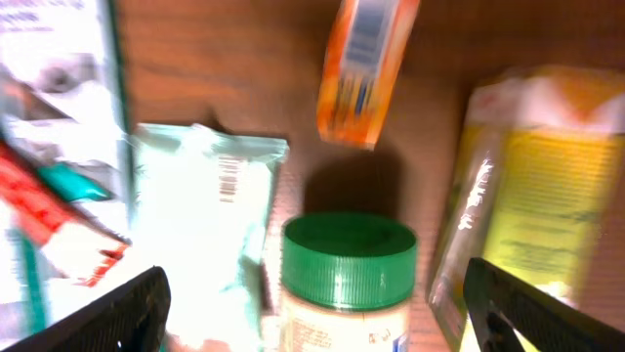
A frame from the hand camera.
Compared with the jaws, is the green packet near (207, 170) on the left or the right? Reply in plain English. I'd say left.
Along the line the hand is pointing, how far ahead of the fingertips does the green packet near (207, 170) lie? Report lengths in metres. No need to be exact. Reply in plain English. It's 0.08 m.
